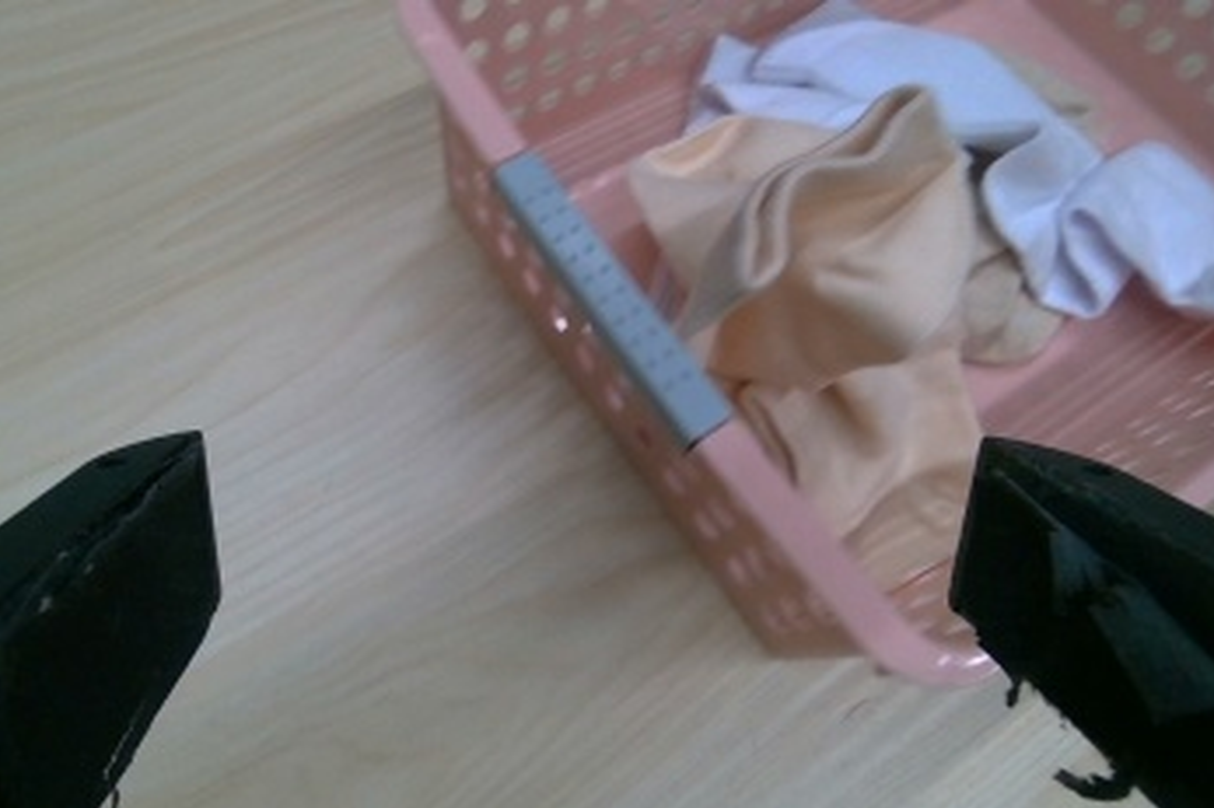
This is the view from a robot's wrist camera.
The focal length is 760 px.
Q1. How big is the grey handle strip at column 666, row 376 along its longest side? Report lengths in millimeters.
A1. 78 millimeters

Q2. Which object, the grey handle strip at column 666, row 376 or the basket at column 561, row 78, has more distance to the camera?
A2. The basket

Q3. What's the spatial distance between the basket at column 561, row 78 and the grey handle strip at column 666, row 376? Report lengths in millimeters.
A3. 146 millimeters

